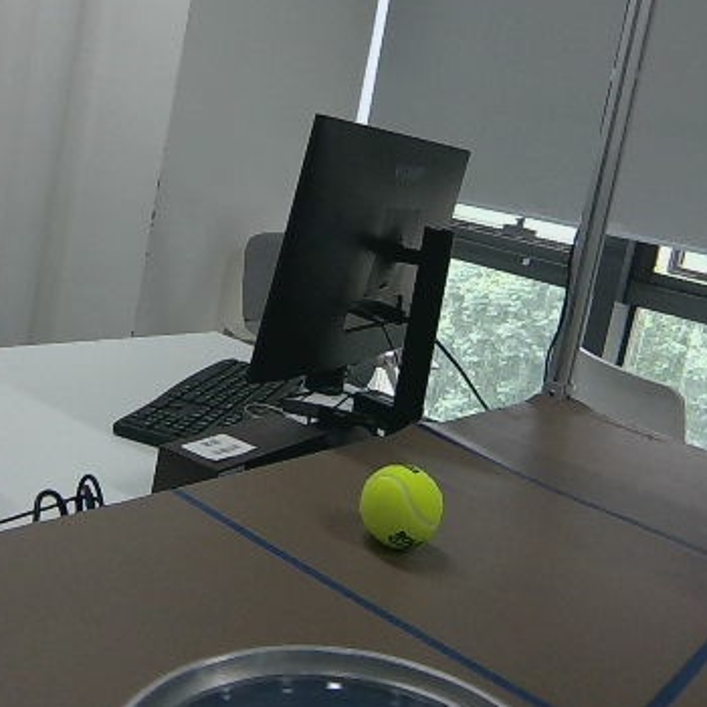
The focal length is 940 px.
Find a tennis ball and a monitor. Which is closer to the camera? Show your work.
Tennis ball: at (398, 495), depth ≈ 76.4 cm
Monitor: at (358, 283), depth ≈ 122.8 cm
Comparison: 76.4 < 122.8
Answer: tennis ball
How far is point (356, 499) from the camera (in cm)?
86.6
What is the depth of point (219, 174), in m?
2.605
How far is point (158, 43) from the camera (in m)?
2.436
